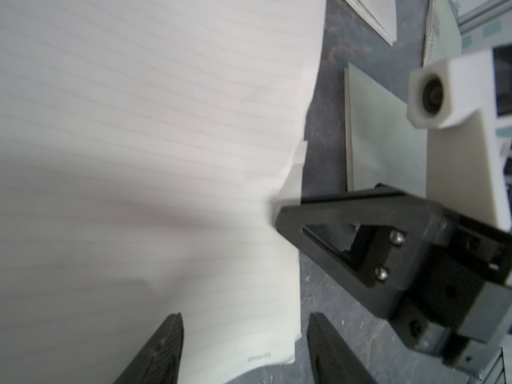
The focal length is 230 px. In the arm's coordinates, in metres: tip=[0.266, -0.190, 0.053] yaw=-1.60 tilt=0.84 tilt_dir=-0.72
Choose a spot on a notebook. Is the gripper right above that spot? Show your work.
Notebook: pixel (106, 123)
Spot straight below the gripper: (199, 305)
Offset right in the image ≈ -0.051 m
Offset up in the image ≈ 0.085 m
Image right, in the arm's axes = (cos(yaw), sin(yaw)) = (cos(-1.60), sin(-1.60)) = (-0.029, -1.000)
Image up, in the arm's axes = (-sin(yaw), cos(yaw)) = (1.000, -0.029)
Move = offset right × image right + offset up × image up = -0.051 × (-0.029, -1.000) + 0.085 × (1.000, -0.029) = (0.086, 0.049) m
Target = tip + move = (0.266, -0.190) + (0.086, 0.049) = (0.352, -0.141) m
Distance to move = √(0.086² + 0.049²) = 0.099 m
Lined up (within 0.02 m)? 0.099 ≥ 0.02, so no
